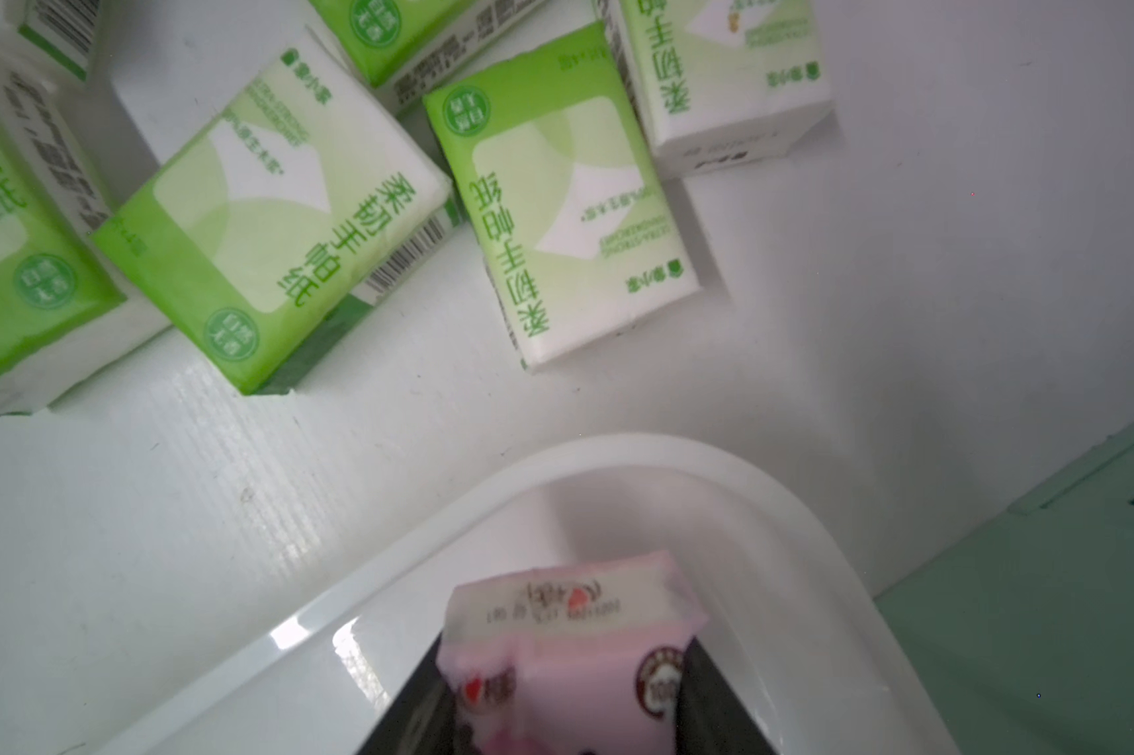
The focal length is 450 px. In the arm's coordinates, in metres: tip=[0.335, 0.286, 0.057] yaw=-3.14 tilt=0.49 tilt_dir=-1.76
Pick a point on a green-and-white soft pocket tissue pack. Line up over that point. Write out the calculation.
Green-and-white soft pocket tissue pack: at (720, 64)
Where the gripper would land: (558, 648)
Error right in the image ≈ 0.044 m
Error up in the image ≈ 0.134 m
Image right, in the arm's axes = (cos(yaw), sin(yaw)) = (cos(-3.14), sin(-3.14)) = (-1.000, -0.002)
Image up, in the arm's axes = (-sin(yaw), cos(yaw)) = (0.002, -1.000)
Move = error right * image right + error up * image up = 0.044 * (-1.000, -0.002) + 0.134 * (0.002, -1.000) = (-0.044, -0.134) m
Goal = tip + move = (0.335, 0.286) + (-0.044, -0.134) = (0.291, 0.152) m
Distance to move = sqrt((-0.044)^2 + (-0.134)^2) = 0.141 m
Lined up to begin with (within 0.02 m)? 0.141 >= 0.02, so no
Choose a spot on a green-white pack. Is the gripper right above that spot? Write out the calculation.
Green-white pack: at (534, 125)
Where the gripper would land: (558, 648)
Error right in the image ≈ -0.005 m
Error up in the image ≈ 0.116 m
Image right, in the arm's axes = (cos(yaw), sin(yaw)) = (cos(-3.14), sin(-3.14)) = (-1.000, -0.002)
Image up, in the arm's axes = (-sin(yaw), cos(yaw)) = (0.002, -1.000)
Move = error right * image right + error up * image up = -0.005 * (-1.000, -0.002) + 0.116 * (0.002, -1.000) = (0.005, -0.116) m
Goal = tip + move = (0.335, 0.286) + (0.005, -0.116) = (0.340, 0.170) m
Distance to move = sqrt(0.005^2 + (-0.116)^2) = 0.116 m
Lined up (within 0.02 m)? 0.116 >= 0.02, so no
